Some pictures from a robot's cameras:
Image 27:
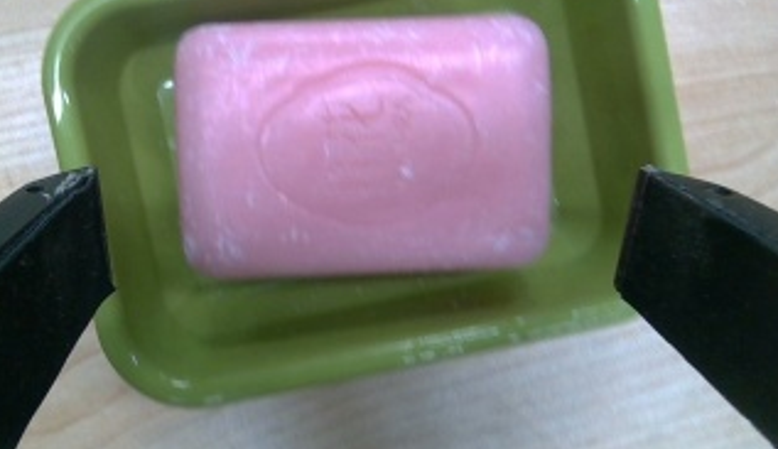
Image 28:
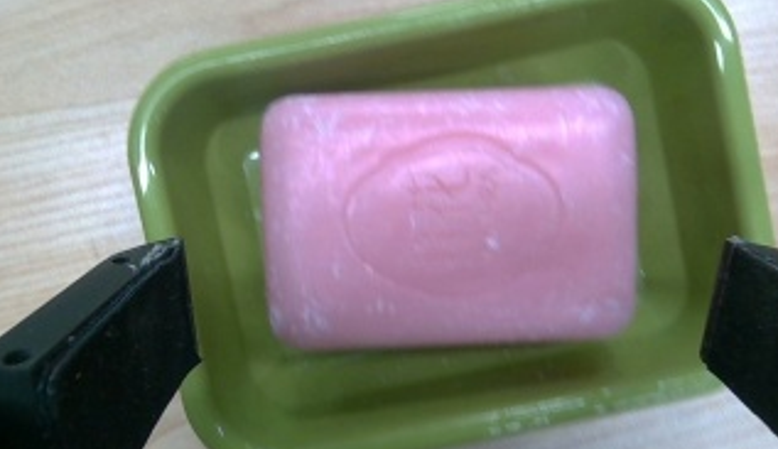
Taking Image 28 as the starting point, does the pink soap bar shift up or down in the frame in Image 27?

up

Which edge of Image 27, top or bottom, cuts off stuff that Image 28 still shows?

top

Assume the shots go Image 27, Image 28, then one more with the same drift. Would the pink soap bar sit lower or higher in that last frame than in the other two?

lower

